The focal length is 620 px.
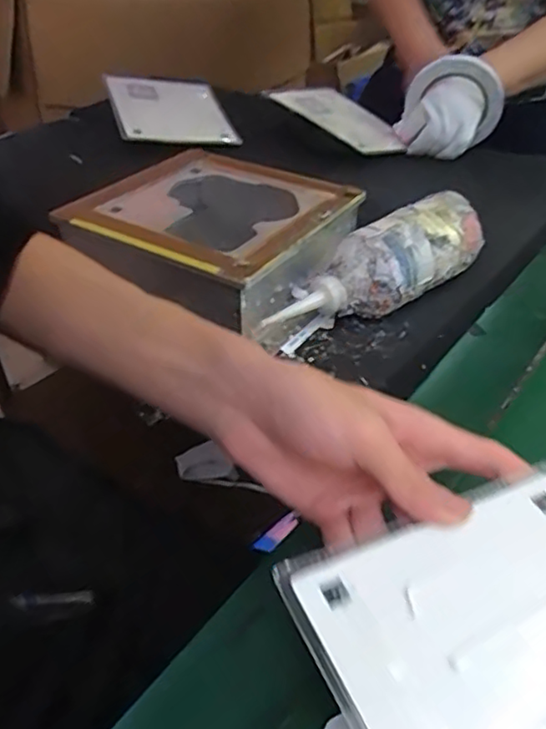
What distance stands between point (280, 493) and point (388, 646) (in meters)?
0.09

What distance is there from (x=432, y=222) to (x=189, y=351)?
283 mm

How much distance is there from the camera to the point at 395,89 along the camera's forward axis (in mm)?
950

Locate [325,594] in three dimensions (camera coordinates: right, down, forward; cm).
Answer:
(2.2, 9.6, 25.5)

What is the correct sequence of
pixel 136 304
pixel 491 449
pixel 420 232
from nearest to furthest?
pixel 491 449 < pixel 136 304 < pixel 420 232

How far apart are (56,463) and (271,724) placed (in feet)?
0.96

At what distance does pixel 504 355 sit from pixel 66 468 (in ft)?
1.16

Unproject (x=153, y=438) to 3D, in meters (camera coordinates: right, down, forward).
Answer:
(-0.192, 0.119, 0.983)

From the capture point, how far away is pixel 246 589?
0.30 meters

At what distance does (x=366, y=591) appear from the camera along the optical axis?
10.09 inches

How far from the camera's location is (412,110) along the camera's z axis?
77.5 centimetres

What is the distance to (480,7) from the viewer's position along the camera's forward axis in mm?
854

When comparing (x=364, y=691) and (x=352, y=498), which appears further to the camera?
(x=352, y=498)

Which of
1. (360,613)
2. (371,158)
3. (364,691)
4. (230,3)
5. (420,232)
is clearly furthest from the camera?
(230,3)

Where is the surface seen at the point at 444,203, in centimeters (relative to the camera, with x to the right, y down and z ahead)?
(14.8, -13.9, 53.5)

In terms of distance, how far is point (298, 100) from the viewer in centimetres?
77.5

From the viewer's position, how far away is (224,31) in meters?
1.21

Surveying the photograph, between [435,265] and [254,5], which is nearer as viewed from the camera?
[435,265]

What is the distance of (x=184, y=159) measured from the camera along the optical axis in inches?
25.08

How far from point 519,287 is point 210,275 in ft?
0.86

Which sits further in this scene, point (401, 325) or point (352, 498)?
point (401, 325)

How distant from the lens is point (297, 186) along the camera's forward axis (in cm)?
58.3

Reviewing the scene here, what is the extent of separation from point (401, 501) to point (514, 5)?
813 millimetres
